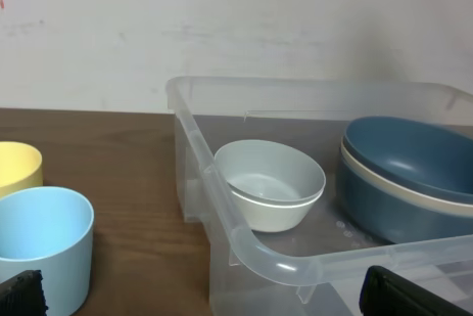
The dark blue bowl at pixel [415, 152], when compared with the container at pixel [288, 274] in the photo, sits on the right.
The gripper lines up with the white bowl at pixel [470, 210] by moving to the right.
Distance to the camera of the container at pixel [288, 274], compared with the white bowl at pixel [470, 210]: closer.
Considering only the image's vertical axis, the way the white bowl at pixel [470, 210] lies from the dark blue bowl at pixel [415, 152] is down.
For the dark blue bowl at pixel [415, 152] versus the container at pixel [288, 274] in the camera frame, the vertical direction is up.
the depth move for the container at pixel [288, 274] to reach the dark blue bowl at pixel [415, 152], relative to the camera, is farther
